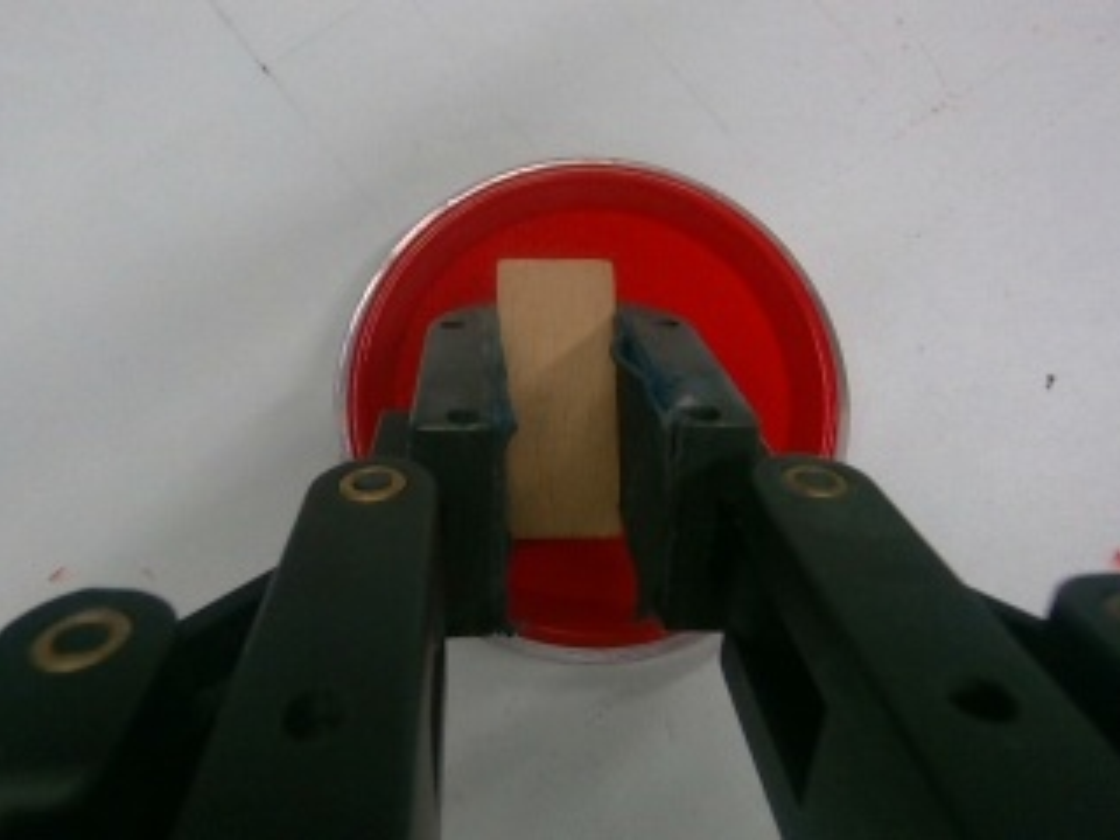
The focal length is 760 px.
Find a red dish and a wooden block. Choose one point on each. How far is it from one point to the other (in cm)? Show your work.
Red dish: pixel (750, 330), depth ≈ 12.1 cm
Wooden block: pixel (554, 397), depth ≈ 10.3 cm
Offset across the image ≈ 3.4 cm
Depth offset = 12.1 − 10.3 = 1.8 cm
Straight-line distance = √(offset across the image² + depth offset²) = √(3.4² + 1.8²) = 3.8 cm
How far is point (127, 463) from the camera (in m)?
0.131
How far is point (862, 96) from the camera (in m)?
0.140
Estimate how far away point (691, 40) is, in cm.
14.2
